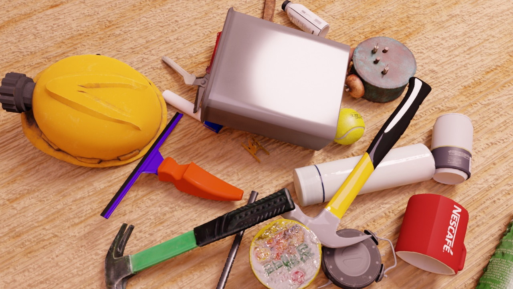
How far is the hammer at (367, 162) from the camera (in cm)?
58.5
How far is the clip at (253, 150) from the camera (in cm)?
66.6
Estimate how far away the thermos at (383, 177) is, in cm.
62.6
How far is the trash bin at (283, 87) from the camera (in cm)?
64.3
